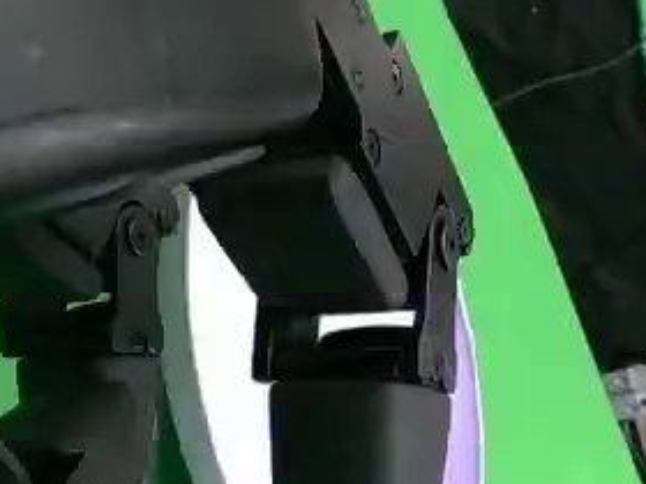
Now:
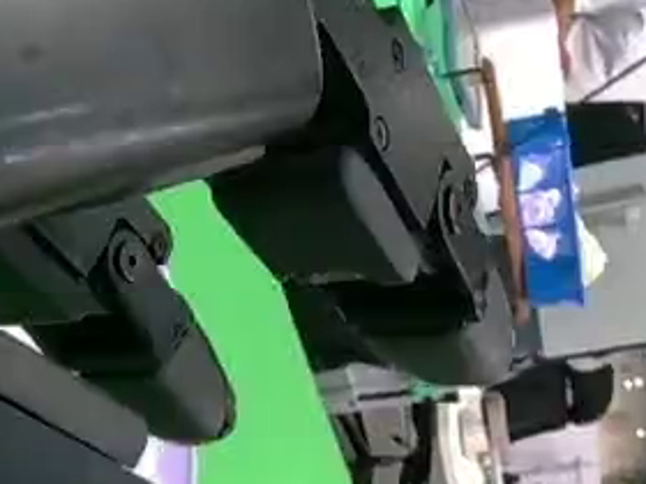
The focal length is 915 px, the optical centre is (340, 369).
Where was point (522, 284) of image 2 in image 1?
out of view
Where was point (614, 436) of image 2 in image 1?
out of view
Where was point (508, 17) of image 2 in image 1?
out of view
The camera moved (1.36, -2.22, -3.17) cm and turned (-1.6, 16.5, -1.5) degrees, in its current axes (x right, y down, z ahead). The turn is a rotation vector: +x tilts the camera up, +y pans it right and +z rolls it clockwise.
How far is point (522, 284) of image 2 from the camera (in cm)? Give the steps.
Match in image 1: out of view, so can't triangulate
Depth by eye ≈ 116.7 cm
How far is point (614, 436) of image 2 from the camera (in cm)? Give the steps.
Match in image 1: out of view, so can't triangulate
Depth by eye ≈ 542.6 cm
